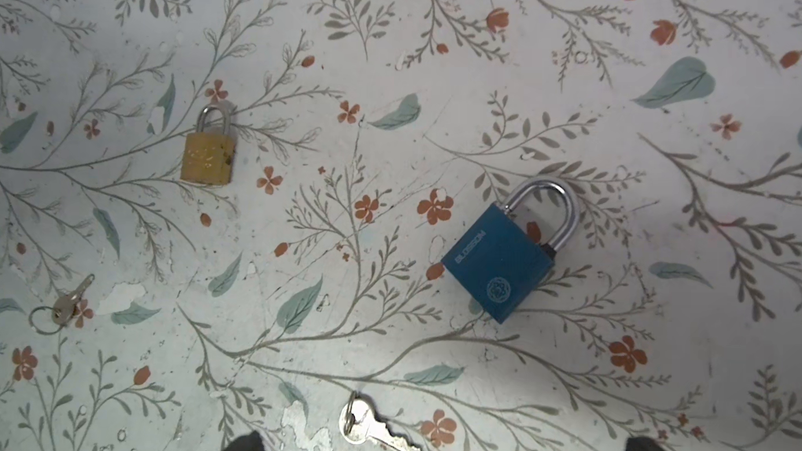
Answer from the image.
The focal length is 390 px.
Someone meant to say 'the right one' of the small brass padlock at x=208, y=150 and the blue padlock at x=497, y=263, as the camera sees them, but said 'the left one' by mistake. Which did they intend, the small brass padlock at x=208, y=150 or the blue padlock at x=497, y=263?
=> The blue padlock
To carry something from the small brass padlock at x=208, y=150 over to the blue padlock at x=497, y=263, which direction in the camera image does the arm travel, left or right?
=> Right
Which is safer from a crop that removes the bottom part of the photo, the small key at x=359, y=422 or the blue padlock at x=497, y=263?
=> The blue padlock
